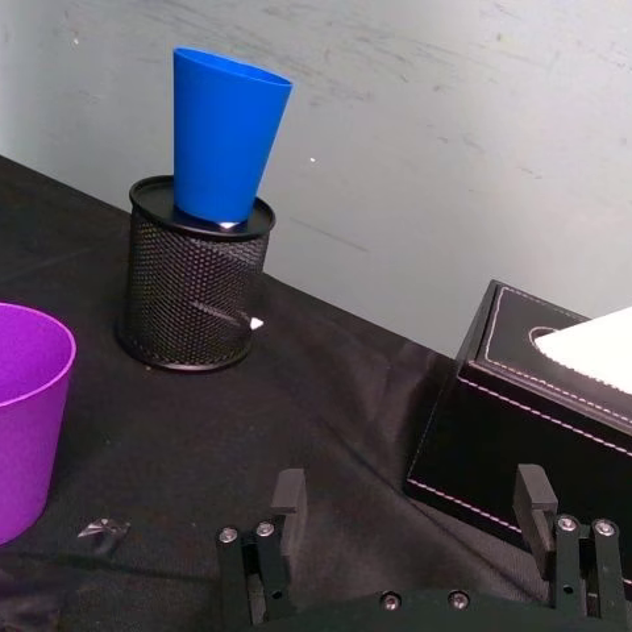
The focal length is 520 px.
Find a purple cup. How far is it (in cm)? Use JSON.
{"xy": [12, 349], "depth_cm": 20.6}
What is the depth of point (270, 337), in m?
0.381
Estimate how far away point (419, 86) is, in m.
0.613
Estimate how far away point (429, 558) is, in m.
0.255
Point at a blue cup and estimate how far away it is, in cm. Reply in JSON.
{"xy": [229, 102], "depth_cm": 25.7}
